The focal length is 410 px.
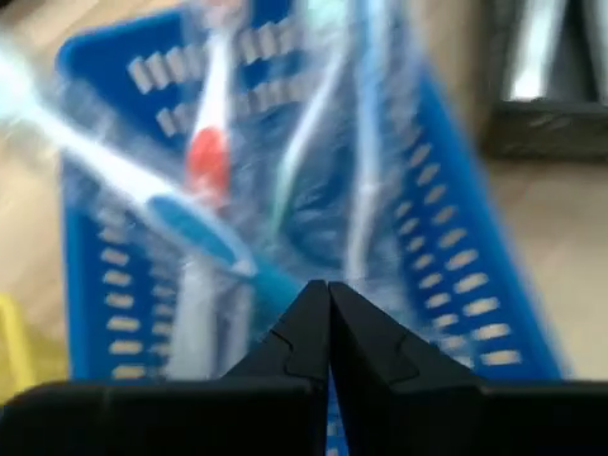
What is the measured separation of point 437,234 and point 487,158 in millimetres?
71

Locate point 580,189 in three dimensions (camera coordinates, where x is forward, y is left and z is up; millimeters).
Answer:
(166, -111, 15)

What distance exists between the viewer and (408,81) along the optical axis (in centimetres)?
12.2

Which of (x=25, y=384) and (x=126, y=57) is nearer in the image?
(x=25, y=384)

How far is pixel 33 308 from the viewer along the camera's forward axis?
163 mm

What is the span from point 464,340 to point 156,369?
9.1 centimetres

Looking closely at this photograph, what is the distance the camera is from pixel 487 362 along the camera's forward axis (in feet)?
0.352

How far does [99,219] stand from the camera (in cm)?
11.9

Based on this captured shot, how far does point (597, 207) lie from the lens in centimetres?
16.3

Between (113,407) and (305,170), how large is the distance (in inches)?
4.13

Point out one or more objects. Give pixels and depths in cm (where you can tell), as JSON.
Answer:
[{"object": "blue tray", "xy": [465, 228], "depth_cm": 11.0}, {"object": "blue-and-white toothbrush", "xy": [99, 165]}]

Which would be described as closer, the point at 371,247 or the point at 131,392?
the point at 131,392

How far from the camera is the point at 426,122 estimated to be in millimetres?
118

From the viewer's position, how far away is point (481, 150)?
6.59 inches

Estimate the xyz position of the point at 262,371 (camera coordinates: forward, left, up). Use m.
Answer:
(0.061, 0.006, -0.022)

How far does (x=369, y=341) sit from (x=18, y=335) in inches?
3.57

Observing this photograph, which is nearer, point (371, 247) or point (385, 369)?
point (385, 369)

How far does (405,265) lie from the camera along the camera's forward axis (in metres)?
0.138
